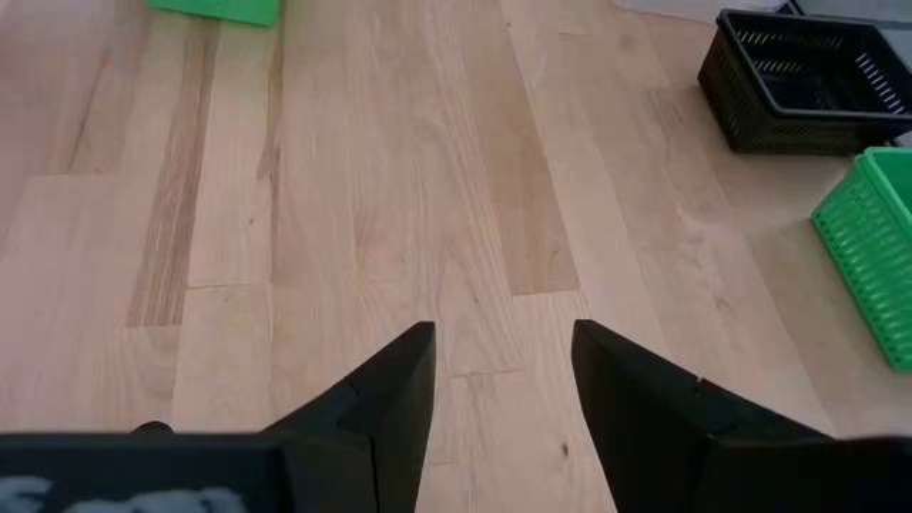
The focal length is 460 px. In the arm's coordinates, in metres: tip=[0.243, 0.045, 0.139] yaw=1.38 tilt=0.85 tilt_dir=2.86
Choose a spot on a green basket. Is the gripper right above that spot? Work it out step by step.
Green basket: at (862, 220)
Where the gripper would land: (447, 429)
Gap right in the image ≈ 0.279 m
Gap up in the image ≈ 0.135 m
Image right, in the arm's axes = (cos(yaw), sin(yaw)) = (cos(1.38), sin(1.38)) = (0.190, 0.982)
Image up, in the arm's axes = (-sin(yaw), cos(yaw)) = (-0.982, 0.190)
Move = gap right * image right + gap up * image up = 0.279 * (0.190, 0.982) + 0.135 * (-0.982, 0.190) = (-0.080, 0.300) m
Goal = tip + move = (0.243, 0.045) + (-0.080, 0.300) = (0.163, 0.345) m
Length of the move = sqrt((-0.080)^2 + 0.300^2) = 0.310 m
Lined up (within 0.02 m)? 0.310 >= 0.02, so no
